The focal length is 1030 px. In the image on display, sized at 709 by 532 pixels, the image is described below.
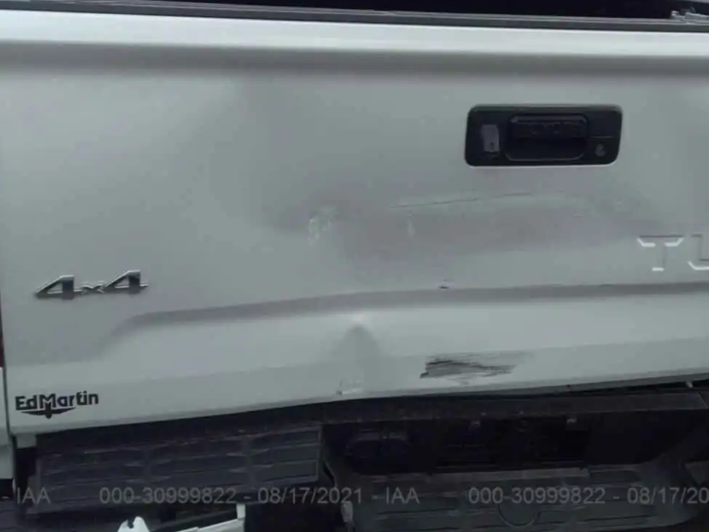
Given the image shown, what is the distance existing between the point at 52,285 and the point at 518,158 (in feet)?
2.97

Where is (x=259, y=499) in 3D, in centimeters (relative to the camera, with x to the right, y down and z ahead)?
(-18, 44, 200)

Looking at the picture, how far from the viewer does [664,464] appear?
2329 millimetres

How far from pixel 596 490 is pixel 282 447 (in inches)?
28.2

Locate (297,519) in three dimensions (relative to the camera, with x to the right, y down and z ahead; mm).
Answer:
(-108, 498, 2069)

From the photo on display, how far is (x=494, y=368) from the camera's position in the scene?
84.4 inches

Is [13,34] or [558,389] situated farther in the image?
[558,389]

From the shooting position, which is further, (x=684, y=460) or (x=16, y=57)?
(x=684, y=460)

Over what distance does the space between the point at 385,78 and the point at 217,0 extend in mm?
1390

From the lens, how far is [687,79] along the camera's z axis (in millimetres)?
2043

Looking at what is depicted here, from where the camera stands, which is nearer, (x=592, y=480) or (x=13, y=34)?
(x=13, y=34)

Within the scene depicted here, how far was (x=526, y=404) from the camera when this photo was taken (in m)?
2.20

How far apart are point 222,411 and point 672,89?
3.63 ft

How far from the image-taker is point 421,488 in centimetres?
221

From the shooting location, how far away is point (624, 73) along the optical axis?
2013mm

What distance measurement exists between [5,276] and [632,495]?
1383 mm

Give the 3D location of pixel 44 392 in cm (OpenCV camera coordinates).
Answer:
(-56, 23, 197)

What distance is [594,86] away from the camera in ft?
6.61

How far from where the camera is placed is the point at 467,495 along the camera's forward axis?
221 centimetres

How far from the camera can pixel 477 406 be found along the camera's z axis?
85.8 inches

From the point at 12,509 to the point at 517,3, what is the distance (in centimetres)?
214
